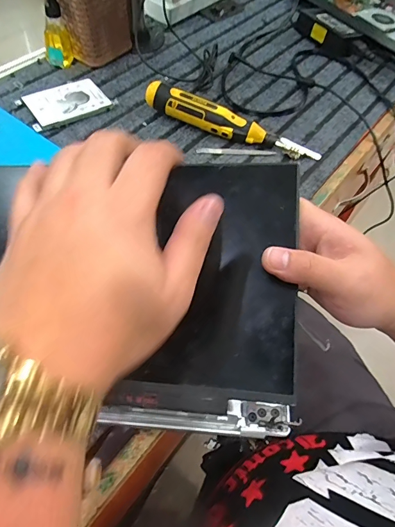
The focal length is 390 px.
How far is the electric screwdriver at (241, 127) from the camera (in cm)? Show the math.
Opposite edges: (146, 87), (317, 160)
Real span across the view ~ 23.6 cm
Span in the image = sqrt((317 - 146)**2 + (160 - 87)**2) = 186 px
Depth = focal length * real span / span in the image = 390 * 23.6 / 186 = 49.5 cm
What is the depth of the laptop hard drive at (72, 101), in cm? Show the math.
Opposite edges: (32, 114), (104, 93)
Real span across the view ~ 9.9 cm
Span in the image = sqrt((104 - 32)**2 + (114 - 93)**2) = 75 px
Depth = focal length * real span / span in the image = 390 * 9.9 / 75 = 51.5 cm
